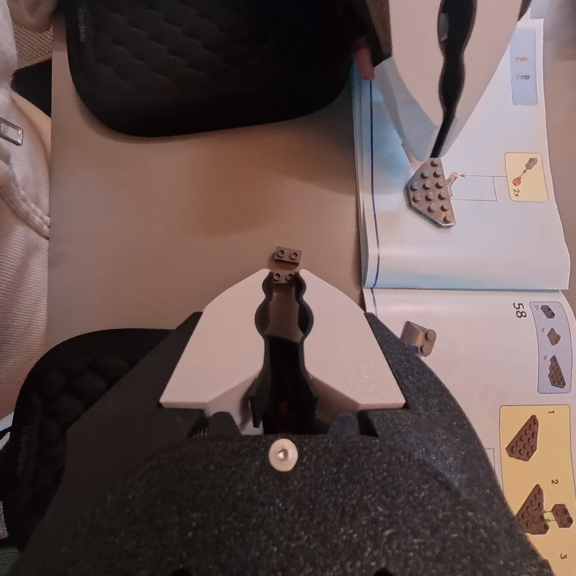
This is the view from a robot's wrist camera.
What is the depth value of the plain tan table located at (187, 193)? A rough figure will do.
approx. 16 cm
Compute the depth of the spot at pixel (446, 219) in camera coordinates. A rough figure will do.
approx. 15 cm
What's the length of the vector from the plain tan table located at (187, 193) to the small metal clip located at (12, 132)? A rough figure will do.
approx. 10 cm
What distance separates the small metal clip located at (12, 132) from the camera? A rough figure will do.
approx. 14 cm
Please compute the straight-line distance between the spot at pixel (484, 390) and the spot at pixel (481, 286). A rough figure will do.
approx. 6 cm
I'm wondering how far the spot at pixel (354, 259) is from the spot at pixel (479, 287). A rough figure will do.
approx. 8 cm
